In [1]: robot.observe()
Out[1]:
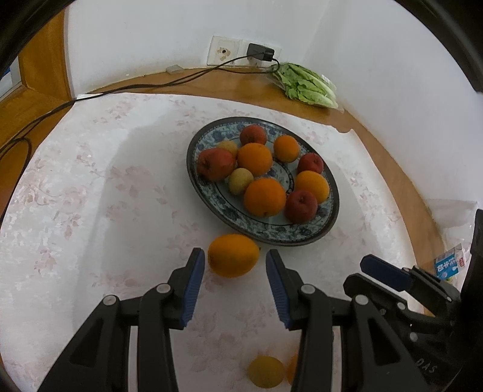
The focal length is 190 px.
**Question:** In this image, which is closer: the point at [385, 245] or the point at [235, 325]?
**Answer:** point at [235, 325]

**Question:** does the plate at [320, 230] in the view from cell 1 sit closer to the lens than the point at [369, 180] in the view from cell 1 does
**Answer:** Yes.

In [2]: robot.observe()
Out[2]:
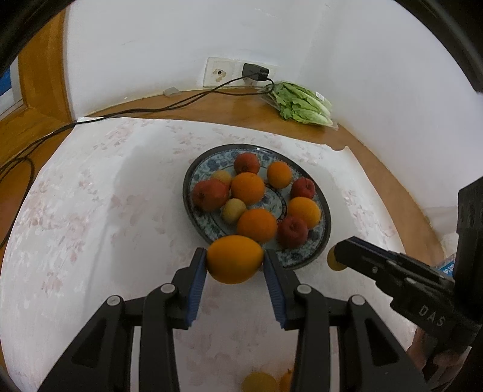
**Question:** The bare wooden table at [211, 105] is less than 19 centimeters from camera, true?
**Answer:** No.

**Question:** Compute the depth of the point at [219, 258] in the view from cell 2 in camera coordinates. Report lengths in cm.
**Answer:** 10.5

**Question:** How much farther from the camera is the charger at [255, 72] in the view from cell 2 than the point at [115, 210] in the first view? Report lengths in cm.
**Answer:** 24.4

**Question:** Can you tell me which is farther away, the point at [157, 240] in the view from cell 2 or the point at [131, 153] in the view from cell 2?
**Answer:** point at [131, 153] in the view from cell 2

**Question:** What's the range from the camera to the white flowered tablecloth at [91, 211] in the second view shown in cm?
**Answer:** 15.3

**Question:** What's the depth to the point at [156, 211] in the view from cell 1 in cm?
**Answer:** 14.9

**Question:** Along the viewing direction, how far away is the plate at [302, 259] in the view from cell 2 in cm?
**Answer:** 16.6

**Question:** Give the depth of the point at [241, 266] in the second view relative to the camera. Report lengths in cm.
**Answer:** 10.4

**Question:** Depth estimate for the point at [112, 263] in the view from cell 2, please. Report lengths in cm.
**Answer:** 13.3

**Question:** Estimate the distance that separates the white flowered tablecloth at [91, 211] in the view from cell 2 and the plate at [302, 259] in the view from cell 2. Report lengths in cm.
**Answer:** 22.2

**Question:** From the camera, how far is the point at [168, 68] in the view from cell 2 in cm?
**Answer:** 31.6

